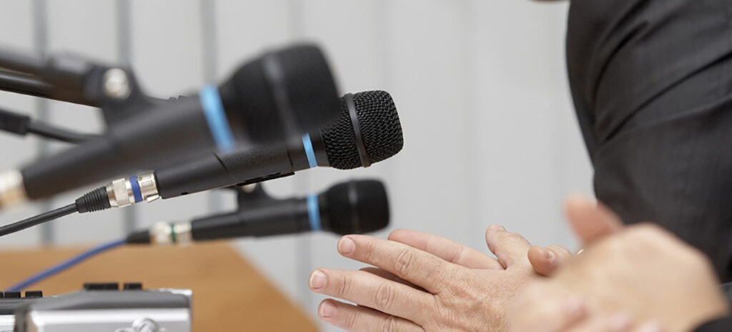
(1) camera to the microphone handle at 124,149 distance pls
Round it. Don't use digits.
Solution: sixty-three centimetres
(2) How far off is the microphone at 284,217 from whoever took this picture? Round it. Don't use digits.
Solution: one hundred six centimetres
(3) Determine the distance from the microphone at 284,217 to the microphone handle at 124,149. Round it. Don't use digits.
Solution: forty-four centimetres
